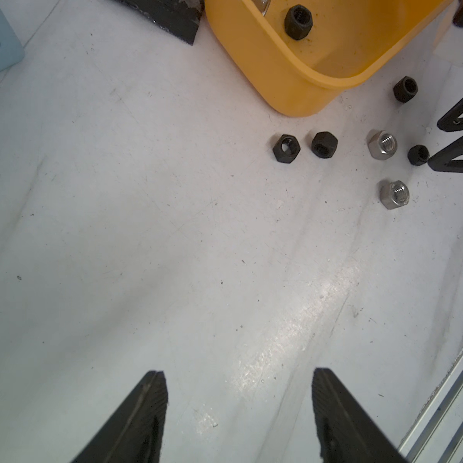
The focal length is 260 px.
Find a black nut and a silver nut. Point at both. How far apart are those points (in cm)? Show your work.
Black nut: pixel (298, 21), depth ≈ 23.8 cm
Silver nut: pixel (382, 143), depth ≈ 26.3 cm
Gap across the image ≈ 13.4 cm
Depth gap = 26.3 − 23.8 = 2.5 cm
Straight-line distance = √(gap across the image² + depth gap²) = √(13.4² + 2.5²) = 13.6 cm
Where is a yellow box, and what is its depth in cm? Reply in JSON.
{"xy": [300, 73], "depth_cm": 17.8}
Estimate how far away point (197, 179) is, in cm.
21.4
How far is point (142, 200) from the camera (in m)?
0.201
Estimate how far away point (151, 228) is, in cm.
20.1
